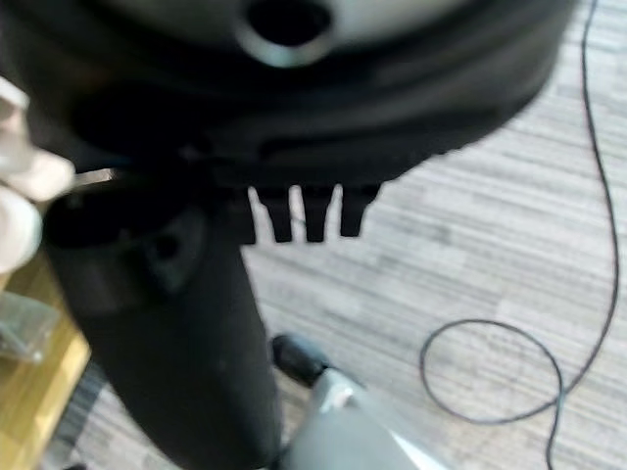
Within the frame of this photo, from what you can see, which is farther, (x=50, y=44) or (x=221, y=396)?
(x=221, y=396)

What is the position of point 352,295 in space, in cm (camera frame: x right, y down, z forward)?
(7.1, 9.1, 53.3)

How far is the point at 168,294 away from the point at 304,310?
47.8 centimetres

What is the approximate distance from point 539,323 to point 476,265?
12.6 centimetres

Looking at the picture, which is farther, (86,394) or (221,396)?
(86,394)

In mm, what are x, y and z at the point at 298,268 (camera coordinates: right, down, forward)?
(-28, 45, 562)

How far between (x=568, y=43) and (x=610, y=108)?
0.158 m

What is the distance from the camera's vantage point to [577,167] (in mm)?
513

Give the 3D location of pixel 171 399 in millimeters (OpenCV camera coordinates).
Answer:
(-42, 46, 87)

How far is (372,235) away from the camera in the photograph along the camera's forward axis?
0.553 m

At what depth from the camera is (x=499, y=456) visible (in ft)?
1.425

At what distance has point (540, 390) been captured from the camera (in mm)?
447

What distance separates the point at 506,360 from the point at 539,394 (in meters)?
0.062

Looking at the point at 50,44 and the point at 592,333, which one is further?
the point at 592,333

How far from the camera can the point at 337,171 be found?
7.0 centimetres

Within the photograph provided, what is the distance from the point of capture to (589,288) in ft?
1.533

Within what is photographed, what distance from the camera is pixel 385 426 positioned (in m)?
0.194

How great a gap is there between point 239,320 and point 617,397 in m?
0.607

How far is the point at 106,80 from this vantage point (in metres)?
0.048

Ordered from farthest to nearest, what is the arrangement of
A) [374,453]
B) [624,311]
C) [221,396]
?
[624,311] → [374,453] → [221,396]

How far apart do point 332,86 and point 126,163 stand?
5.0 centimetres

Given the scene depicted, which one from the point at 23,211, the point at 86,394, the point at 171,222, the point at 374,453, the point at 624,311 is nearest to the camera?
the point at 171,222

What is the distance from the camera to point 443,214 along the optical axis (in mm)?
540
